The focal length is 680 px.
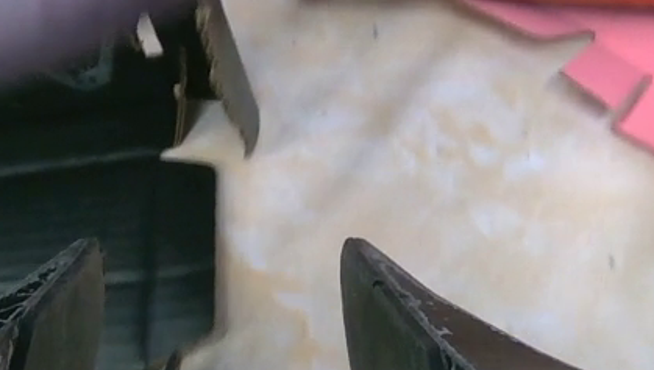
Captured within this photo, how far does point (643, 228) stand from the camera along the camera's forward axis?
21.0cm

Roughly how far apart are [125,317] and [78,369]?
0.293 ft

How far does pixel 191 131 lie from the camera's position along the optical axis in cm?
24.4

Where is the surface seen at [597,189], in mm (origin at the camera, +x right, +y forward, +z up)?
(81, 218, -1)

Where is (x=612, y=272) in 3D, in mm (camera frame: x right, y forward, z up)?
(81, 205, -25)

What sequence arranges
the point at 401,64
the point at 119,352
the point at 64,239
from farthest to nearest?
the point at 401,64 > the point at 64,239 > the point at 119,352

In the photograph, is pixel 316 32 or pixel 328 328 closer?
pixel 328 328

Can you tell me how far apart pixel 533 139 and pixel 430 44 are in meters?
0.05

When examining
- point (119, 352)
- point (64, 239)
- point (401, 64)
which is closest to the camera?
point (119, 352)

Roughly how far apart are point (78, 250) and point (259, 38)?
0.15 meters

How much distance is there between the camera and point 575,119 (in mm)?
229

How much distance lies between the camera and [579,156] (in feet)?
0.73

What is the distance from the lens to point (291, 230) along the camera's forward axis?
222 millimetres

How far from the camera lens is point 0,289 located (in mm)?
215

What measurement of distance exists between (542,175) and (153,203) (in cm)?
12.7

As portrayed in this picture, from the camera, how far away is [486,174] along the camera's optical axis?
22.4 cm

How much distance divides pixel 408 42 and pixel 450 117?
0.04 metres

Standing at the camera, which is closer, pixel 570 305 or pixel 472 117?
pixel 570 305

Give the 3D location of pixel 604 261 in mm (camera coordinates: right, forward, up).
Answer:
(79, 207, -22)

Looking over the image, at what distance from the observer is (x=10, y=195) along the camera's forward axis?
0.23m

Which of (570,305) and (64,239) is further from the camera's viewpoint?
(64,239)

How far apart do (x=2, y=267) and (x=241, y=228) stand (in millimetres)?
83

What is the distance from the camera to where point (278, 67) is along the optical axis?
9.95 inches
